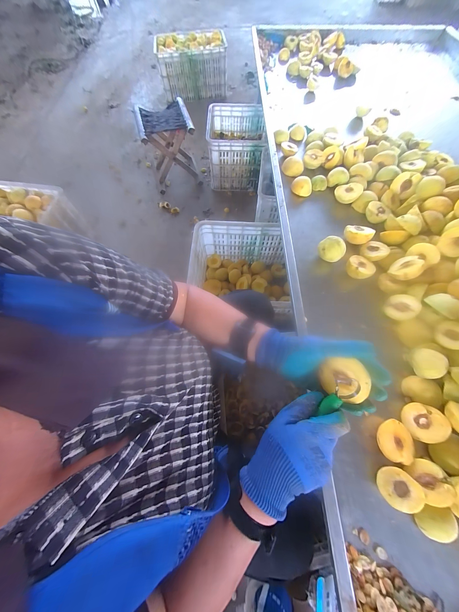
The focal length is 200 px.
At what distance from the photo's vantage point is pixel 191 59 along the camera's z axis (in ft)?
5.078

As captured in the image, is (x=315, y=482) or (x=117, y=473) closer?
(x=117, y=473)

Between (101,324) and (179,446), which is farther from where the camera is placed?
(179,446)

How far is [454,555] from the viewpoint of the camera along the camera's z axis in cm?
35.1

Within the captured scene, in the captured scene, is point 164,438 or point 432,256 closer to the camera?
point 164,438

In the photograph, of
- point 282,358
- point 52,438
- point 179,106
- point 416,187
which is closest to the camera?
point 52,438

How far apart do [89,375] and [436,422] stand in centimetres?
57.6

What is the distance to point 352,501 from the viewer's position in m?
0.390

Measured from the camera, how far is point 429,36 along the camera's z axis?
1.172m

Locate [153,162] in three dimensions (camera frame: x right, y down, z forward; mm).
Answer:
(-529, -998, 1394)

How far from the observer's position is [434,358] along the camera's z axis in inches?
16.04

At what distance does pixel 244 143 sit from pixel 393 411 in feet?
4.119

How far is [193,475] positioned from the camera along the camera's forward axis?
0.794 feet

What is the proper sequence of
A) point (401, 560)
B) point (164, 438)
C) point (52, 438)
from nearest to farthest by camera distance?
point (52, 438) → point (164, 438) → point (401, 560)

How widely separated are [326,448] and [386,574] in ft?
1.024

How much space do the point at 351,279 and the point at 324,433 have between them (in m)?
0.457

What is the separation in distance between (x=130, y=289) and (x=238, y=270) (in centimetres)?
72.1

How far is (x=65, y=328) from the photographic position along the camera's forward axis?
0.165 metres

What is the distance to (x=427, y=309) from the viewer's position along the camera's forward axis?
475mm

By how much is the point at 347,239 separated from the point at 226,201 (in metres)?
0.837

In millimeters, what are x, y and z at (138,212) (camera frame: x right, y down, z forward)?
(-561, -581, 1239)

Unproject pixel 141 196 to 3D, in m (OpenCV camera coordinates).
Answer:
(-0.551, -0.685, 1.256)

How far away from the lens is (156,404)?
0.712 feet
